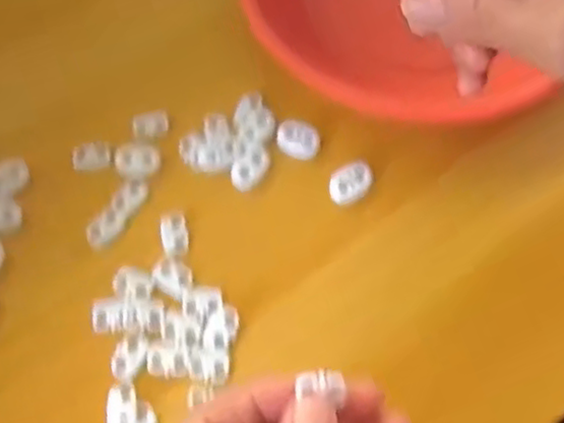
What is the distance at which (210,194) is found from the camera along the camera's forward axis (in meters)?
0.36

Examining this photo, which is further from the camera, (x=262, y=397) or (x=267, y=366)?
(x=267, y=366)

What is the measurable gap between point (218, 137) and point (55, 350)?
0.420 ft

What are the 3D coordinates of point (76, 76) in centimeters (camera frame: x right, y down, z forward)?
(-11.8, -7.7, 42.0)

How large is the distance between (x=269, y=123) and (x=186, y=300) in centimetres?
10.0

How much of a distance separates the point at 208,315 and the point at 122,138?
0.10 metres

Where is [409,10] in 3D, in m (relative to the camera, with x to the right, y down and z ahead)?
(0.051, -0.080, 0.285)

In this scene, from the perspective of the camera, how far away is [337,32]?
0.39 meters

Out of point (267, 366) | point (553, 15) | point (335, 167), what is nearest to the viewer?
point (553, 15)

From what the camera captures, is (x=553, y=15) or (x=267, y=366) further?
(x=267, y=366)

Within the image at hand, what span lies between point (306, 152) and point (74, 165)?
0.381 feet

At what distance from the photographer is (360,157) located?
0.36 metres

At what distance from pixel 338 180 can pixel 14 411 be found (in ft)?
0.60

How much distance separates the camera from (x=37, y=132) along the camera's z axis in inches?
14.96

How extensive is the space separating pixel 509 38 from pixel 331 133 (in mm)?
119

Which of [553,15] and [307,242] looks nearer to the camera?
[553,15]

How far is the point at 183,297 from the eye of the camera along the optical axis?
0.34 metres

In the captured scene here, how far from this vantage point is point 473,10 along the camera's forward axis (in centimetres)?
26.7

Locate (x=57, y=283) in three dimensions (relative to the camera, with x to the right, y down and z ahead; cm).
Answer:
(-10.5, 3.4, 34.3)

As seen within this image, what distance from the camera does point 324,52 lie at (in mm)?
385

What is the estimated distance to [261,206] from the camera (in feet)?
1.16

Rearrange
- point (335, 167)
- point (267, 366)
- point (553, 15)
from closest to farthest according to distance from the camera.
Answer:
1. point (553, 15)
2. point (267, 366)
3. point (335, 167)

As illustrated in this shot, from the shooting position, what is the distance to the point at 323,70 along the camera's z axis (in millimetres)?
380
